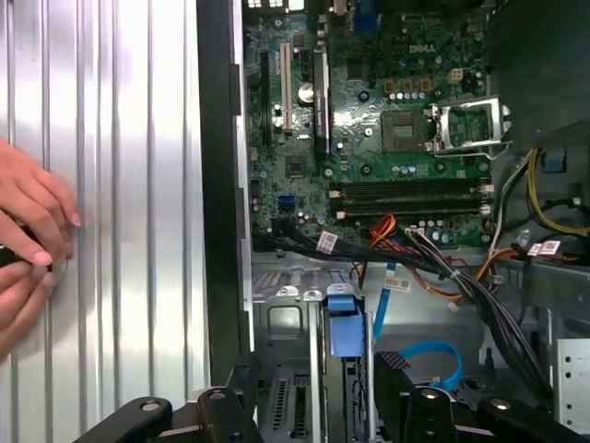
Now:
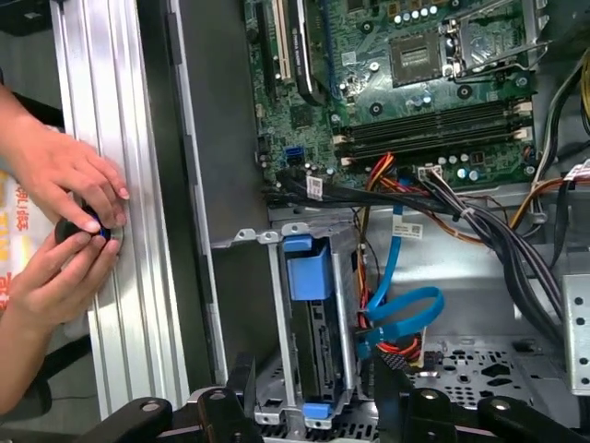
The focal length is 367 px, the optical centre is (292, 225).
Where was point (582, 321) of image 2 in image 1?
[569, 375]
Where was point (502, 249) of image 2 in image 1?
[482, 307]
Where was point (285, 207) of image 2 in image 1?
[272, 251]
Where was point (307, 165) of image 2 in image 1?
[300, 214]
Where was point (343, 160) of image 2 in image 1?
[339, 214]
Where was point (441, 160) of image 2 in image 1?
[421, 222]
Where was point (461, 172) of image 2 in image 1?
[435, 234]
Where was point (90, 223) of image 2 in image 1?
[39, 255]
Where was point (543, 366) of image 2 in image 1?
hidden
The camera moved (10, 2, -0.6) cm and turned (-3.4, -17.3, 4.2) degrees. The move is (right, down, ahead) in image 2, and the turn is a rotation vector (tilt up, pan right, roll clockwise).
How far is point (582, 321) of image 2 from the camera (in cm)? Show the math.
In image 1: (569, 375)
Lens distortion: small
Corrected for the turn = (569, 375) rotated by (3.4, 17.3, -4.2) degrees = (806, 367)
Disparity in x = 806 - 582 = 224 px
Pixels from centre = 806 - 292 = 514 px
Depth = (focal length × move right - pixels from centre × move ahead) / disparity = (367 × 10 - 514 × (-0.6)) / 224 = (3670 - (-308.4)) / 224 = 3978.4 / 224 = 17.8 cm
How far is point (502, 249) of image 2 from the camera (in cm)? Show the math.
In image 1: (482, 307)
Lens distortion: small
Corrected for the turn = (482, 307) rotated by (3.4, 17.3, -4.2) degrees = (658, 280)
Disparity in x = 658 - 502 = 156 px
Pixels from centre = 658 - 292 = 366 px
Depth = (focal length × move right - pixels from centre × move ahead) / disparity = (367 × 10 - 366 × (-0.6)) / 156 = (3670 - (-219.6)) / 156 = 3889.6 / 156 = 24.9 cm
